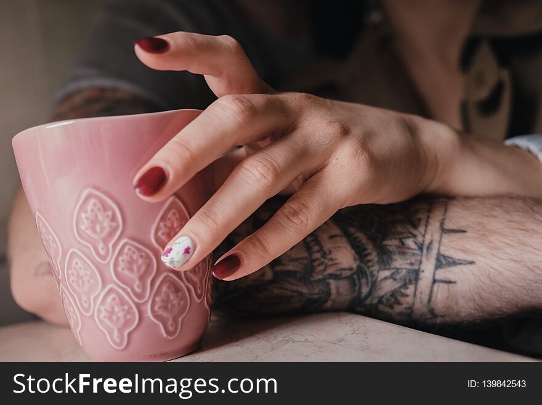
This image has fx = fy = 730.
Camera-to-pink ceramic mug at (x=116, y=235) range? 308 millimetres
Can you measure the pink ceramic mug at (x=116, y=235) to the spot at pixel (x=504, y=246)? 200 millimetres
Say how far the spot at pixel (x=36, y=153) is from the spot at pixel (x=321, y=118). 135 millimetres
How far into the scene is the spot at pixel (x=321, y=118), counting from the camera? 357 millimetres
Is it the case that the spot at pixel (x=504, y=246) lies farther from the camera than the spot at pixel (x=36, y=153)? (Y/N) Y
